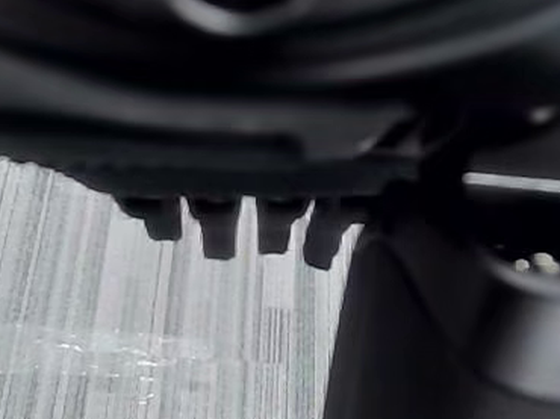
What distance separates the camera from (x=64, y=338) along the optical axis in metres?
0.497

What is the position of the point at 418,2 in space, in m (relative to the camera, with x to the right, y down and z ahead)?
(0.012, -0.018, 0.043)

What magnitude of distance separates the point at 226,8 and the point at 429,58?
0.019m

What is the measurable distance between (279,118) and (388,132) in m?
0.012

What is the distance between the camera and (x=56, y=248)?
53.3 cm

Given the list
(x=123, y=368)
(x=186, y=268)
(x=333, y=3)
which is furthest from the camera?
(x=186, y=268)

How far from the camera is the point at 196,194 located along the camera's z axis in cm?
6.8

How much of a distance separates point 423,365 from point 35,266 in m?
0.565

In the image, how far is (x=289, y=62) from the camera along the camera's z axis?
0.148 feet

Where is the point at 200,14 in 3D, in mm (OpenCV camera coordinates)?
(-7, -17, 43)

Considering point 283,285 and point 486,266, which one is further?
point 283,285

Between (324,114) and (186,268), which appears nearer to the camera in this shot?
(324,114)

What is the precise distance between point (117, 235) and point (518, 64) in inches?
22.30

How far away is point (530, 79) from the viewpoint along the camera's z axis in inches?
1.91

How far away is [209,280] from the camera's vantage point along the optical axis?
0.577m

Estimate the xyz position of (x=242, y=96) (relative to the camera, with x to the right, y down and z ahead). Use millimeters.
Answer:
(-4, -11, 46)

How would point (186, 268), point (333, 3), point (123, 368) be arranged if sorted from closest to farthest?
point (333, 3) → point (123, 368) → point (186, 268)

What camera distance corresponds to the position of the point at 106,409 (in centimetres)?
48.2

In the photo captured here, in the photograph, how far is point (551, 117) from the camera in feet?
0.178

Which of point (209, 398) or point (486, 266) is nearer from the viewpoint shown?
point (486, 266)

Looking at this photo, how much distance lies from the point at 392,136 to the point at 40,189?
593 millimetres

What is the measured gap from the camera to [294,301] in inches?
23.69

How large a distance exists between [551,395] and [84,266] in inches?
22.16
